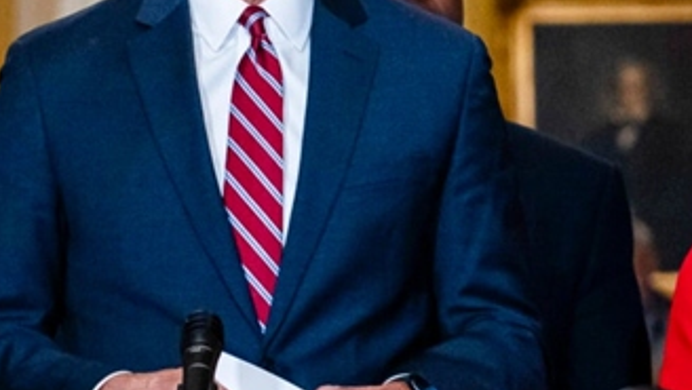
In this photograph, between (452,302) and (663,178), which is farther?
(663,178)

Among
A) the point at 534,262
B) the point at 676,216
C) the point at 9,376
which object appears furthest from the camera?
the point at 676,216

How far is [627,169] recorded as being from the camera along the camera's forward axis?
12.7 meters

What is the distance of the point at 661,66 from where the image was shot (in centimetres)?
1292

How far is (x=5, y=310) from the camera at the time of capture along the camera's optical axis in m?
2.82

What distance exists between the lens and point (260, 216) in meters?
2.84

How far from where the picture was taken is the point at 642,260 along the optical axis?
8.38 m

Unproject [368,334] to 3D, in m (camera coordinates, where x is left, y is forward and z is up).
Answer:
(-0.03, 2.82, -0.17)

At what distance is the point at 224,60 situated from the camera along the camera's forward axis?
2915mm

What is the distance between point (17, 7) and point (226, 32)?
10.2 metres

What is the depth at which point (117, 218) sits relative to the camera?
112 inches

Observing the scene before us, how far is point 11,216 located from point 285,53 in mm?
390

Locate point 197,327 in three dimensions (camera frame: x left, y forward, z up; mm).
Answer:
(140, 2231, -125)

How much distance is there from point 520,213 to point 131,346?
0.51 meters

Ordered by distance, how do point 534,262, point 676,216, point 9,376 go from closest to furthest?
point 9,376 < point 534,262 < point 676,216

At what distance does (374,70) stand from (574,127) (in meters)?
10.1

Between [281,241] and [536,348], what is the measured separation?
0.33 metres

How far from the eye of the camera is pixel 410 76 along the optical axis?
2.89 m

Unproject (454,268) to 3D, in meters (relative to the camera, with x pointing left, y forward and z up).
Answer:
(-0.13, 2.86, -0.09)

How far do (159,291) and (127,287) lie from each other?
0.14 feet

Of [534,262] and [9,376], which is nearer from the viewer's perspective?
[9,376]

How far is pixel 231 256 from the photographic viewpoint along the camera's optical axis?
2793 millimetres

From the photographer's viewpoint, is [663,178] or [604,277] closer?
[604,277]
